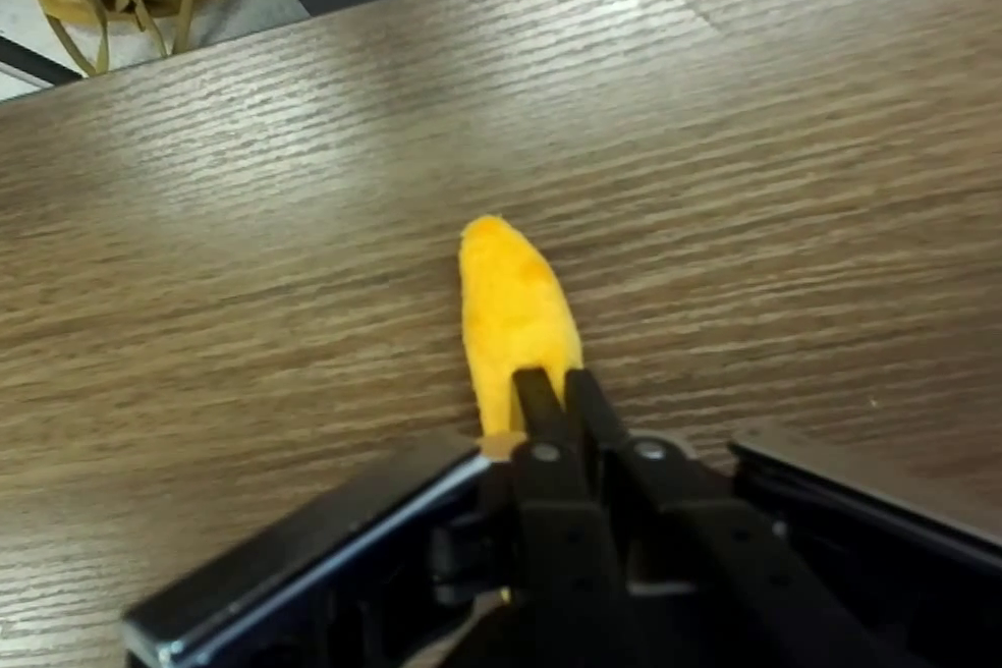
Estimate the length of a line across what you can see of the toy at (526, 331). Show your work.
Physical span ≈ 2.7 cm
Opposite edges: (464, 343), (575, 323)
Span in pixels = √((575 - 464)² + (343 - 323)²) = 113 px
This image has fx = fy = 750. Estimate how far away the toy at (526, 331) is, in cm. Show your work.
Depth = focal length · physical span / span in pixels = 750 · 2.7 / 113 = 17.9 cm
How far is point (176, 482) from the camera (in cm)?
21.3
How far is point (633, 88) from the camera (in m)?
0.19
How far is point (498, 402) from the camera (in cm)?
17.5
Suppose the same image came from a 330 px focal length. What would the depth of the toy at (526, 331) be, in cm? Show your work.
Depth = focal length · physical span / span in pixels = 330 · 2.7 / 113 = 7.9 cm
